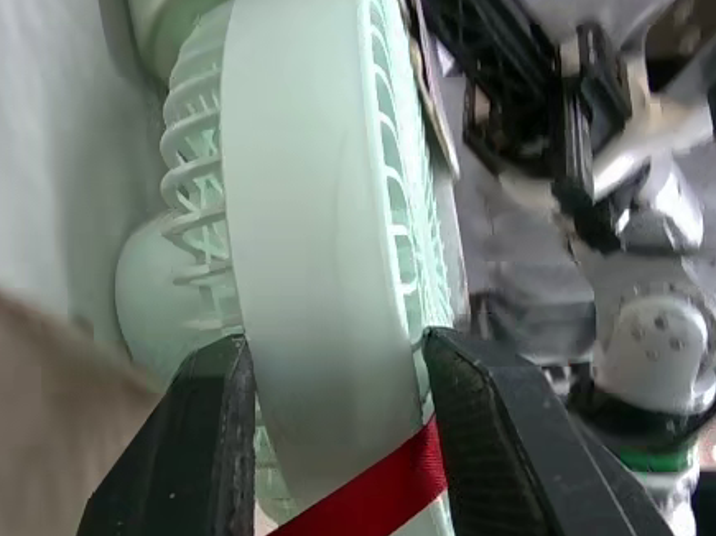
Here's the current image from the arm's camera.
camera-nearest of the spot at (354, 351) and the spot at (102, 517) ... the spot at (102, 517)
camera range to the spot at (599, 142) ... 249 mm
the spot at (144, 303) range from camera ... 163 mm
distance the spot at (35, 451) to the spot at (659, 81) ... 227 mm
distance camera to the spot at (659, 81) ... 238 mm
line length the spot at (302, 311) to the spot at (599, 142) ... 192 mm
